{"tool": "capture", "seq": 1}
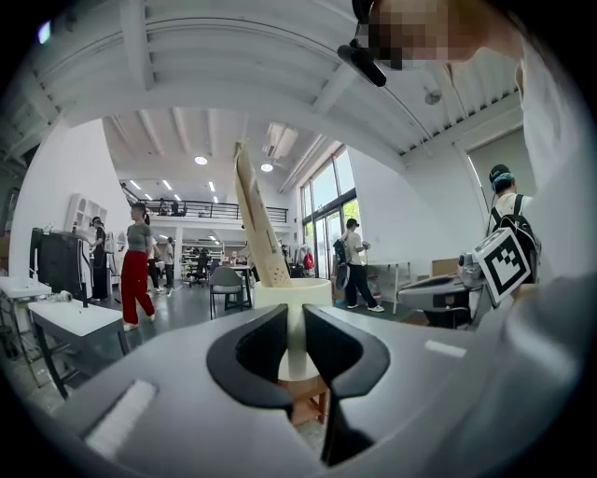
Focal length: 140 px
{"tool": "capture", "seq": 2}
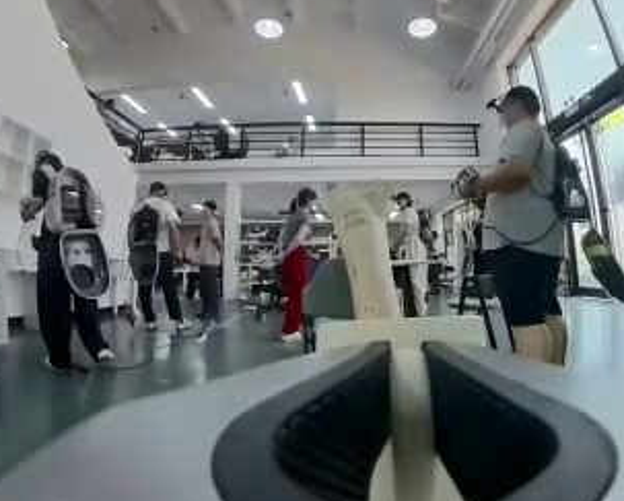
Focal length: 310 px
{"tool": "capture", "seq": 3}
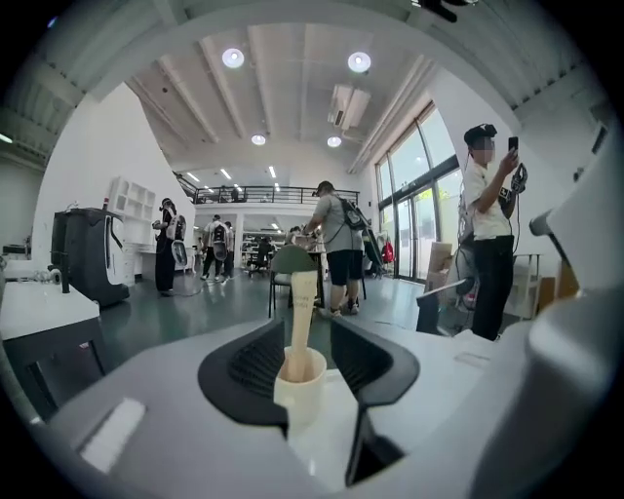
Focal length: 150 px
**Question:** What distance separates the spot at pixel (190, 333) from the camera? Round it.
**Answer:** 100 cm.

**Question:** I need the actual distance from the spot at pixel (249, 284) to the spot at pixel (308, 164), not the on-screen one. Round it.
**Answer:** 618 cm.

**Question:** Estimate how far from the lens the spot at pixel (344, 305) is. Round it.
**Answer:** 200 cm.

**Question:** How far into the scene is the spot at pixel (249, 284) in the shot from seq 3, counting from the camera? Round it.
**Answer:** 318 cm.

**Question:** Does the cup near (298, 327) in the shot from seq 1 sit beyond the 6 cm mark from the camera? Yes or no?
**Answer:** Yes.

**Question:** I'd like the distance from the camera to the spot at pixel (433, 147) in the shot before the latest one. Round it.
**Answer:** 631 cm.

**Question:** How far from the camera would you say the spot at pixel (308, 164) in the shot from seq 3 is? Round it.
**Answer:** 664 cm.

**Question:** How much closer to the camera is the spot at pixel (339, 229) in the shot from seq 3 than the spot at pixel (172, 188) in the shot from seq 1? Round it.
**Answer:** 473 cm.

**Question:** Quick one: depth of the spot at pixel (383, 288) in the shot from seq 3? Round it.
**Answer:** 313 cm.

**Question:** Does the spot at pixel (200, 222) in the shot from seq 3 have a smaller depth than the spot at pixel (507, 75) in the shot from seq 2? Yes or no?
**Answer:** No.

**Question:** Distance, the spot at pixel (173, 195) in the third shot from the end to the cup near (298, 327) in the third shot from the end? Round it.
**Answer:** 1049 cm.

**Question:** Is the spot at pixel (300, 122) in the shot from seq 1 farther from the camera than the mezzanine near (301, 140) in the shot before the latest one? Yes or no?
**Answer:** No.

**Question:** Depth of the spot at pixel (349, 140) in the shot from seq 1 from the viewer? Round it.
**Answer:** 165 cm.

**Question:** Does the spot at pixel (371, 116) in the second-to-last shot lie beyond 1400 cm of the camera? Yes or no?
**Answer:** No.

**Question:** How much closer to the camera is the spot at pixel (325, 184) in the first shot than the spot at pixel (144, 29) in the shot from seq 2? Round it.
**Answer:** 110 cm.

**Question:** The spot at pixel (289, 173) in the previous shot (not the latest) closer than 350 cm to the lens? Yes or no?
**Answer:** No.

